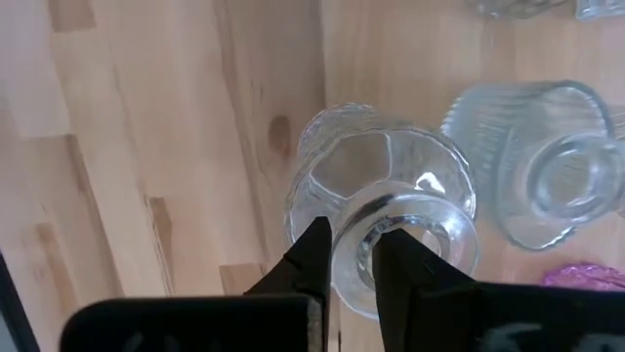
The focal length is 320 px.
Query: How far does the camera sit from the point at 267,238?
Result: about 10.0 in
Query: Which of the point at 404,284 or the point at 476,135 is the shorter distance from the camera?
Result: the point at 404,284
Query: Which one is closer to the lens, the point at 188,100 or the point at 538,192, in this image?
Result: the point at 538,192
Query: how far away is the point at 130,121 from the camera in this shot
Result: about 9.2 in
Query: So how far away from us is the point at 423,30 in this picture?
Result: about 6.7 in
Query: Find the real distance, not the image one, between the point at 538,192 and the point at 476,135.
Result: about 1.9 in
